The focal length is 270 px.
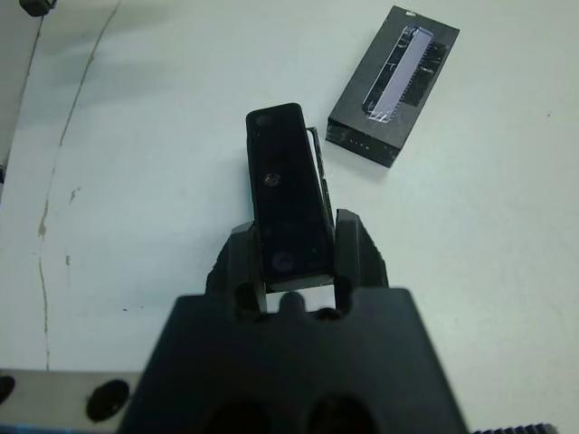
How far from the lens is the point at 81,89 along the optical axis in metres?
0.228

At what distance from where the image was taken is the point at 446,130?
0.207 m

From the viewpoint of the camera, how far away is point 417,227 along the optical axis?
0.191 m

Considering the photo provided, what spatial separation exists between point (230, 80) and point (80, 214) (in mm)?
158

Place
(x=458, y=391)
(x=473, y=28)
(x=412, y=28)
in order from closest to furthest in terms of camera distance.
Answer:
(x=458, y=391) < (x=412, y=28) < (x=473, y=28)

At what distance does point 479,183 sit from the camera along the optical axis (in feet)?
0.644

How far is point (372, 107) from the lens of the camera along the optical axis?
186 mm

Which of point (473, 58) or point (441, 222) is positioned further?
point (473, 58)

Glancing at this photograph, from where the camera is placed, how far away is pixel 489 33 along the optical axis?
22.8 centimetres

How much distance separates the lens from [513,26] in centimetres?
22.9

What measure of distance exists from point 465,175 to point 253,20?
22.4 centimetres

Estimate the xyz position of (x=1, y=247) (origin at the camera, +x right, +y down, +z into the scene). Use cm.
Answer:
(-22.6, 1.2, 19.6)

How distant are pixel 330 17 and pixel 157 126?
178 millimetres

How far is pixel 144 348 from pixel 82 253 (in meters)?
0.084

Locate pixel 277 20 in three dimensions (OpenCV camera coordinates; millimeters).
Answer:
(-19, -189, 238)

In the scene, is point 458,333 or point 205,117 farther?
point 205,117

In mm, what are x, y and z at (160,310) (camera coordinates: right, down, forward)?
(-94, 53, 182)

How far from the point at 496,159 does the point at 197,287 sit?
0.237m

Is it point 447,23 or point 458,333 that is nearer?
point 458,333

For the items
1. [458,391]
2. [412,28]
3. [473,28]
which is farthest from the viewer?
[473,28]

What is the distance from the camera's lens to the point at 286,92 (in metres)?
0.219

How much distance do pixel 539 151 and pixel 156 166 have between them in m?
0.293

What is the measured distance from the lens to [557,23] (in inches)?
9.04
